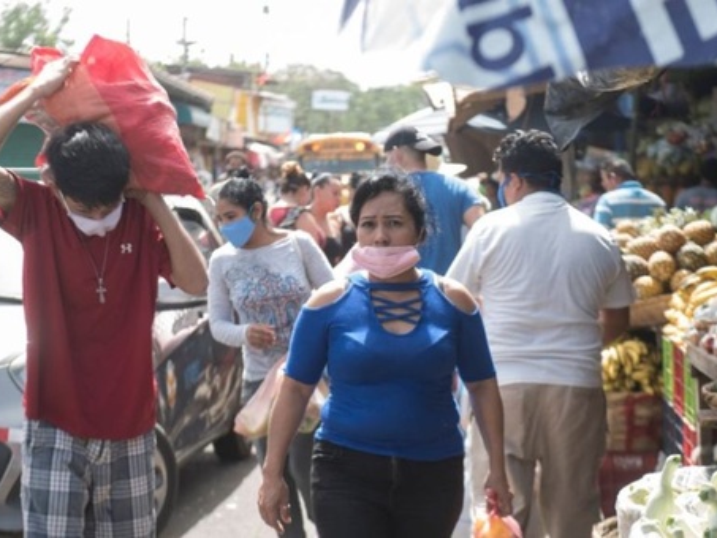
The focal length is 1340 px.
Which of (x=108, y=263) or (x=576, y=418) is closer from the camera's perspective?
(x=108, y=263)

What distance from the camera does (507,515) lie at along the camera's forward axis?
475 centimetres

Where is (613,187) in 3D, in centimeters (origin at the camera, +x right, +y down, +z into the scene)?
(219, -70, 1152)

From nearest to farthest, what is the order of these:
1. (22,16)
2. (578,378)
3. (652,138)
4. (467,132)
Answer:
(578,378) → (652,138) → (467,132) → (22,16)

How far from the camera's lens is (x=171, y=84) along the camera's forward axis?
27683 millimetres

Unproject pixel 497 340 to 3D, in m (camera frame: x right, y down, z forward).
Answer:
(0.62, 0.32, 5.98)

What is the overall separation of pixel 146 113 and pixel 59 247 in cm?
56

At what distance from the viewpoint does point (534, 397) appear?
5.87 metres

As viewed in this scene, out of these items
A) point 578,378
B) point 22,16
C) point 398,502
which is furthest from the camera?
point 22,16

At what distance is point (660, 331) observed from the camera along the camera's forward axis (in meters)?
8.30

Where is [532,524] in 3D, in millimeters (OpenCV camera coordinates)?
(812, 1192, 6261)

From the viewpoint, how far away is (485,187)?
709 inches

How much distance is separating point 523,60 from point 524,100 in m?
9.47

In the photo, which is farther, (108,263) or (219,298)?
(219,298)

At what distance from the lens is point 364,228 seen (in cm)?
475

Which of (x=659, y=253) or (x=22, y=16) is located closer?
(x=659, y=253)

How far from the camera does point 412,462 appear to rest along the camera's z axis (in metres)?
4.49

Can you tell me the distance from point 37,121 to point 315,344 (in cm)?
132

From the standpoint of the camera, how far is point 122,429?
4751mm

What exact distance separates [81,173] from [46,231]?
0.93 feet

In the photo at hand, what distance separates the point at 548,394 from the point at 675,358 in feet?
6.45

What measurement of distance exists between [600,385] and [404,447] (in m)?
1.80

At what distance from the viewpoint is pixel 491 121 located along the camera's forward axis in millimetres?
14251
